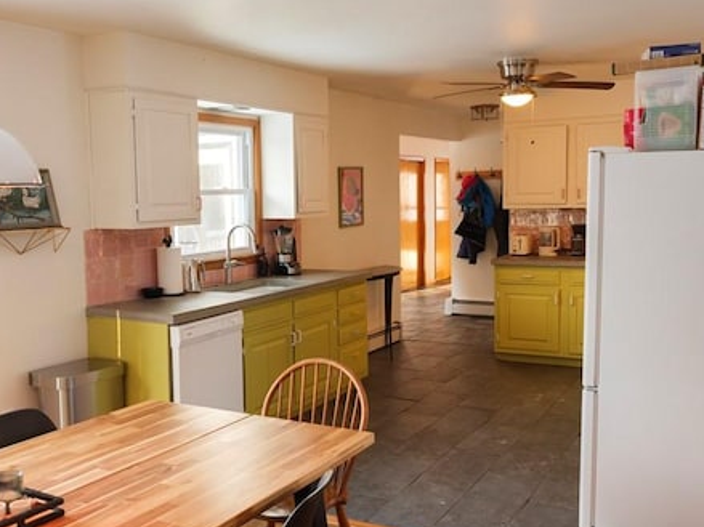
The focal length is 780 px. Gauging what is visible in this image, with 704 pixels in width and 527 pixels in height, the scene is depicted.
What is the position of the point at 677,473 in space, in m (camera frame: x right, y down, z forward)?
(1.27, 0.82, 3.13)

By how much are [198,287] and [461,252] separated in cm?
469

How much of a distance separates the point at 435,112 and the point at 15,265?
223 inches

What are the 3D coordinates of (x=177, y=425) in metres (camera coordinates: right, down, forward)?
(-0.62, 0.58, 2.72)

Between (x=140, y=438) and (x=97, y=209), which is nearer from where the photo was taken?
(x=140, y=438)

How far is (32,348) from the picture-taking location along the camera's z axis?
393cm

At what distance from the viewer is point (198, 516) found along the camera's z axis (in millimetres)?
1905

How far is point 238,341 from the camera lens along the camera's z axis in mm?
4521

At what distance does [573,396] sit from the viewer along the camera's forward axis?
578 cm

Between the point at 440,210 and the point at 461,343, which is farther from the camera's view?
the point at 440,210

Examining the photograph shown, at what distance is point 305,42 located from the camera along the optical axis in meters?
4.55

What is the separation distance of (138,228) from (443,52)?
2.23 m

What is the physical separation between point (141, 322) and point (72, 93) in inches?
51.4

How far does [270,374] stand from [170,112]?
172 cm

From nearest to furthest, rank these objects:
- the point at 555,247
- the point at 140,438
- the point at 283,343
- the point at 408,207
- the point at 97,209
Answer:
1. the point at 140,438
2. the point at 97,209
3. the point at 283,343
4. the point at 555,247
5. the point at 408,207

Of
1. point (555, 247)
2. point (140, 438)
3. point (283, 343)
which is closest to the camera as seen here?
point (140, 438)

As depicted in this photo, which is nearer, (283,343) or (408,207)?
(283,343)

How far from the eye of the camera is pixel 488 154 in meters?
9.27

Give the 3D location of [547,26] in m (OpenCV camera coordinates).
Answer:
(1.06, -1.29, 4.34)

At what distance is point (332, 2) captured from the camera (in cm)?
361

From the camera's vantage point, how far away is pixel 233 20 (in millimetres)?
3900

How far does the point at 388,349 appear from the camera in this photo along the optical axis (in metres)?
7.37

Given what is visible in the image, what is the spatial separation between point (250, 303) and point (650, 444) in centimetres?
238
